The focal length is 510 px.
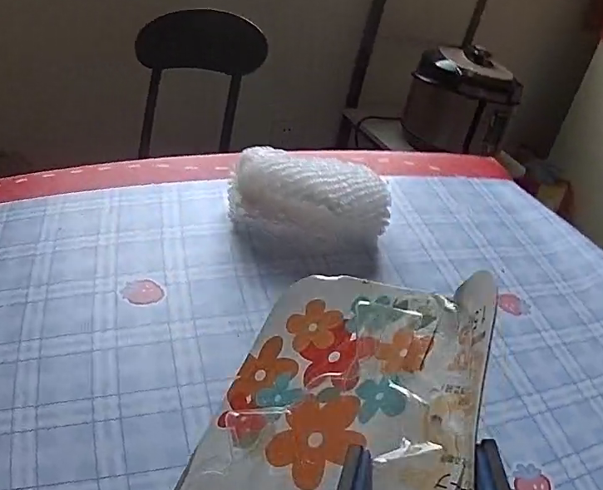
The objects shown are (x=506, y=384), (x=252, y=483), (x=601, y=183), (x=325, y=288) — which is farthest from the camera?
(x=601, y=183)

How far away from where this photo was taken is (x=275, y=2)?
1.168m

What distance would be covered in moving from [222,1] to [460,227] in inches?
37.14

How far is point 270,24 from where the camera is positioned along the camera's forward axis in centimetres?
120.6

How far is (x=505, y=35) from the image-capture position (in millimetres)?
1467

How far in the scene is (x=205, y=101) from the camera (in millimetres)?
1280

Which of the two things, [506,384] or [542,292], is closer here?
[506,384]

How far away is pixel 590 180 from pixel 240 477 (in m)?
1.723

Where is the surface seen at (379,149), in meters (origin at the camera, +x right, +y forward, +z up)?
(0.190, 1.281, 0.245)

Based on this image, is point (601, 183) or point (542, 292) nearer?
point (542, 292)

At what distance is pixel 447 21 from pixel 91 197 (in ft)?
4.207

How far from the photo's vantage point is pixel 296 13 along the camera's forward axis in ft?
3.972

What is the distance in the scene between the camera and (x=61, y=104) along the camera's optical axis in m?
1.097

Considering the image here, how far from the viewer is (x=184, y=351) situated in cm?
29.6

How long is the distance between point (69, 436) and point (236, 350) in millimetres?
113

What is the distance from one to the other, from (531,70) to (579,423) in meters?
1.612

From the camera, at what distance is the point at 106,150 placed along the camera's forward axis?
1226 millimetres

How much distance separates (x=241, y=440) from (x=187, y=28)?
84.6 cm

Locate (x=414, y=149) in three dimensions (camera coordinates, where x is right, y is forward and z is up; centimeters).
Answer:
(27.4, 125.4, 24.4)

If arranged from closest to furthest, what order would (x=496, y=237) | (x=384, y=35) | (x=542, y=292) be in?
(x=542, y=292) < (x=496, y=237) < (x=384, y=35)

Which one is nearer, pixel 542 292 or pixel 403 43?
pixel 542 292

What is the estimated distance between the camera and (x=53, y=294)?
1.053 ft

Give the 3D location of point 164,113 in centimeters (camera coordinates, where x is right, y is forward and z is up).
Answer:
(-35.8, 125.2, 33.8)
